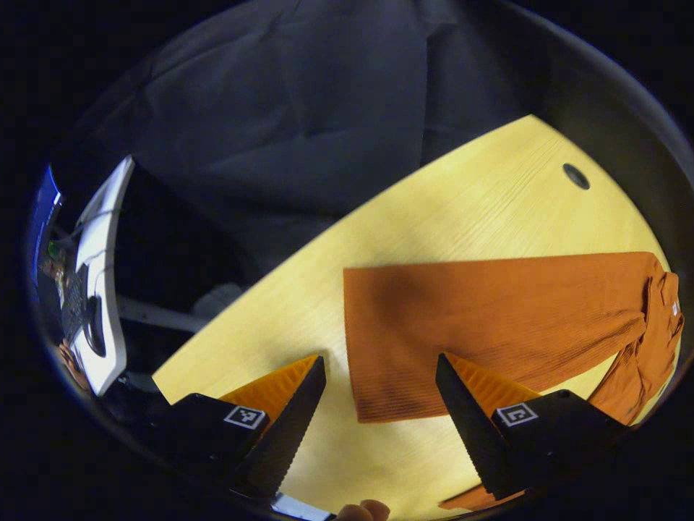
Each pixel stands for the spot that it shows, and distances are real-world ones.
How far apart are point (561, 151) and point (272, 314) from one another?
477 mm

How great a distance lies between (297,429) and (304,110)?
49.7cm

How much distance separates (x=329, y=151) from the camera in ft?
1.550

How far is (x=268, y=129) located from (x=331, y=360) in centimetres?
46.7

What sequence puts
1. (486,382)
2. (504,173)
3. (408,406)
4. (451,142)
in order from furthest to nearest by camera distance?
(451,142) → (504,173) → (408,406) → (486,382)

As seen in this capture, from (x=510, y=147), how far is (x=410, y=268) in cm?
24.9

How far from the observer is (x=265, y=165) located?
1.565 feet

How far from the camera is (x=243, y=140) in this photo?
38.7 centimetres

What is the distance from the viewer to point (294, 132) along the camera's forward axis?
40.3cm

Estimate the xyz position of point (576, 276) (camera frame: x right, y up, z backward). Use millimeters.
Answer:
(219, -16, -140)

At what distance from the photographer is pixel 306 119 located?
37.3cm

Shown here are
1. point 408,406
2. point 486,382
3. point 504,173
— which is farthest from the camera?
point 504,173

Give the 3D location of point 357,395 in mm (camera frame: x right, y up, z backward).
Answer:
(3, -104, -133)

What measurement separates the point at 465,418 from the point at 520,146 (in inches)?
14.02

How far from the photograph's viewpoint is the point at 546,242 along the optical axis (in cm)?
15.9

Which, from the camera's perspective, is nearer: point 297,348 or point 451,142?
point 297,348

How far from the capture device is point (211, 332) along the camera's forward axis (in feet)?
0.528

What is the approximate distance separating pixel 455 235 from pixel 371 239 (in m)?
0.068

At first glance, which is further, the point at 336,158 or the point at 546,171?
the point at 336,158

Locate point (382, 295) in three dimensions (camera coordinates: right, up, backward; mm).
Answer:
(24, -28, -159)

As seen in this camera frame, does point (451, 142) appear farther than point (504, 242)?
Yes

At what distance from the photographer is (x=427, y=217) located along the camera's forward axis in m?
0.179

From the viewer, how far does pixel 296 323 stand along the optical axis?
15.7 cm
